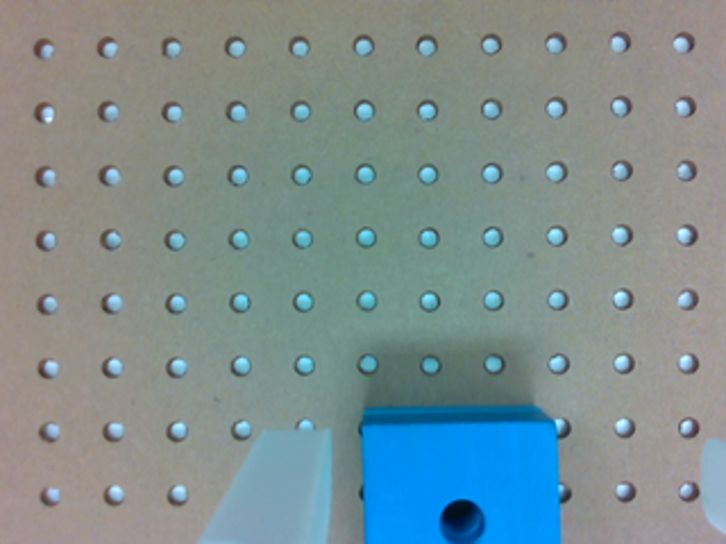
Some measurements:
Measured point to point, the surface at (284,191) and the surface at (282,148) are 1.7 cm apart.
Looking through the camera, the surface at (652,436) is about 27.1 cm away.
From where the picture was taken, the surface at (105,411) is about 27.0 cm away.
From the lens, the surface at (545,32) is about 27.2 cm away.
